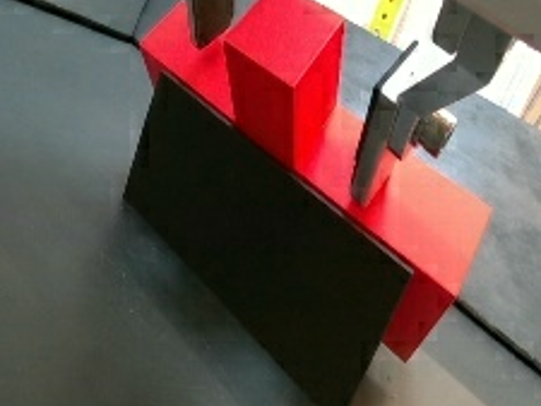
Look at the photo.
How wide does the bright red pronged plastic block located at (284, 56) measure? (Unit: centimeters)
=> 4.5
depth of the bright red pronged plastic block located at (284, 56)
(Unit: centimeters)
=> 12.2
